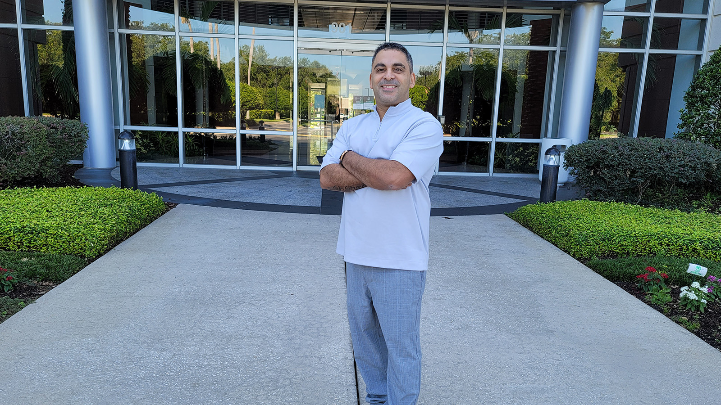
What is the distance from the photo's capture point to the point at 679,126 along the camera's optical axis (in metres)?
8.11

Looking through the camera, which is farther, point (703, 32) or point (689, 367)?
point (703, 32)

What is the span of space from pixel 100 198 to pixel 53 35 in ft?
23.3

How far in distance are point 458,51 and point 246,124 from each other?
16.7ft

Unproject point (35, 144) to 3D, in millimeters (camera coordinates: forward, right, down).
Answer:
(7055, -4531, -808)

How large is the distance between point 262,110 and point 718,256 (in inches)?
359

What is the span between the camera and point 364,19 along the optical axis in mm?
11383

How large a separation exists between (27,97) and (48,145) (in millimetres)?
4931

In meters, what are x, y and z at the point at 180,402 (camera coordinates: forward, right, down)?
(2.46, -0.88, 0.98)

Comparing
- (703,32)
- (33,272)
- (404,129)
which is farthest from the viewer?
(703,32)

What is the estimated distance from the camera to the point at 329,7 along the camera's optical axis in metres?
11.3

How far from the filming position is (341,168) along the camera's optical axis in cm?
220

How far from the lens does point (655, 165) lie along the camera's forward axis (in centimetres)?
661

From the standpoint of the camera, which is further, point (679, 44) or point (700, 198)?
point (679, 44)

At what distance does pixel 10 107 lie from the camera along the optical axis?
11.1 m

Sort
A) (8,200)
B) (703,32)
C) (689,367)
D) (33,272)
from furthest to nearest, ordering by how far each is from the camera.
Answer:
1. (703,32)
2. (8,200)
3. (33,272)
4. (689,367)

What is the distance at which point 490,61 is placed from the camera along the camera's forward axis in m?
11.4

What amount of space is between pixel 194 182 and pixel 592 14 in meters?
8.36

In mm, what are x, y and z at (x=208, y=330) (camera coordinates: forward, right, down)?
(3260, -978, 827)

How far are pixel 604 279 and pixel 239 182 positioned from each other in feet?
22.3

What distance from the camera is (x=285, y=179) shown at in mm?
10203

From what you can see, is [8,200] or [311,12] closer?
[8,200]

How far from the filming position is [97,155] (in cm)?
1033
